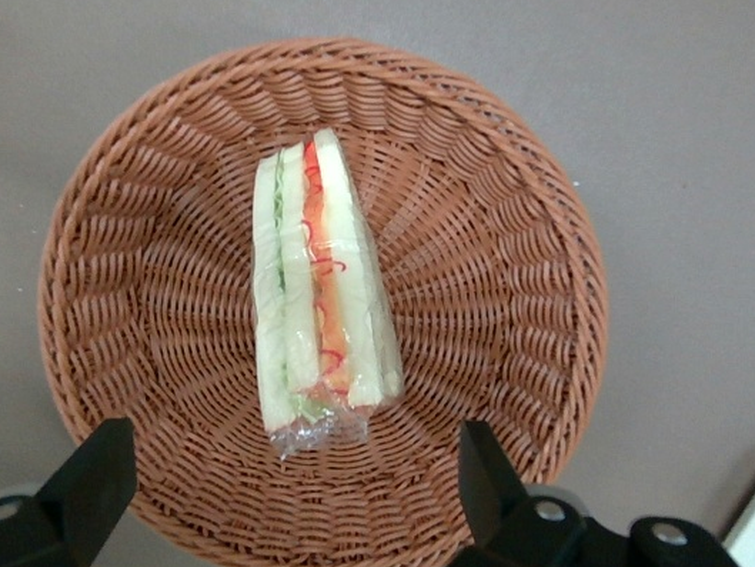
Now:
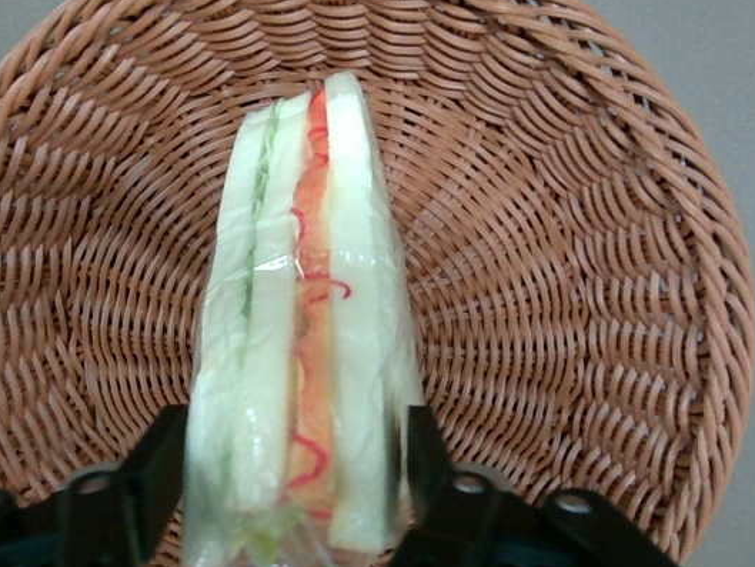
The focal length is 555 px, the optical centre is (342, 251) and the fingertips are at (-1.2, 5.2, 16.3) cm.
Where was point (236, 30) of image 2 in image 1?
[258, 104]
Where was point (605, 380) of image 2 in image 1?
[522, 338]
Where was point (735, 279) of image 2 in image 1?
[591, 264]
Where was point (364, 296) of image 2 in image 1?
[354, 268]
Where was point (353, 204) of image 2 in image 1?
[341, 214]
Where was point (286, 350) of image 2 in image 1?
[311, 302]
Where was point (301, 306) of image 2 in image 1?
[316, 278]
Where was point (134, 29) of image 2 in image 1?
[192, 107]
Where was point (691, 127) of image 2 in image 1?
[558, 168]
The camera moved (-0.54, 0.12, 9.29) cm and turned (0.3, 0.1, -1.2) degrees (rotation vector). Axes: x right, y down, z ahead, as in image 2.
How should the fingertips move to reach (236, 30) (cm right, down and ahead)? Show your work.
Same point in image 1: (258, 104)
Lens distortion: small
Without the rotation = (258, 104) rotated by (-0.3, -0.1, 1.2) degrees = (260, 105)
Parallax in y = 105 - 30 = 75 px
Pixels from centre = 105 - 251 = -146 px
Depth = (focal length · move down - pixels from centre · move ahead) / parallax = (555 · 0.12 - (-146) · 9.29) / 75 = (66.6 - (-1356.34)) / 75 = 1422.94 / 75 = 19.0 cm
Right of the camera = (x - centre x) · depth / focal length = (236 - 342) · 19.0 / 555 = -3.6 cm
Down from the camera = (y - centre y) · depth / focal length = (30 - 251) · 19.0 / 555 = -7.6 cm
From the fingertips = (right, down, depth) - fingertips = (-3.6, -7.6, 19.0) - (-1.2, 5.2, 16.3) = (-2.4, -12.8, 2.7) cm
Between the fingers? no
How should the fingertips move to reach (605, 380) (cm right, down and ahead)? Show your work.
Same point in image 1: (522, 338)
Lens distortion: small
Without the rotation = (522, 338) rotated by (-0.3, -0.1, 1.2) degrees = (519, 345)
Parallax in x = 519 - 605 = -86 px
Pixels from centre = 519 - 342 = 177 px
Depth = (focal length · move right - pixels from centre · move ahead) / parallax = (555 · (-0.54) - 177 · 9.29) / (-86) = (-299.7 - 1644.33) / (-86) = -1944.03 / (-86) = 22.6 cm
Right of the camera = (x - centre x) · depth / focal length = (605 - 342) · 22.6 / 555 = 10.7 cm
Down from the camera = (y - centre y) · depth / focal length = (380 - 251) · 22.6 / 555 = 5.3 cm
From the fingertips = (right, down, depth) - fingertips = (10.7, 5.3, 22.6) - (-1.2, 5.2, 16.3) = (11.9, 0.1, 6.3) cm
Between the fingers? no
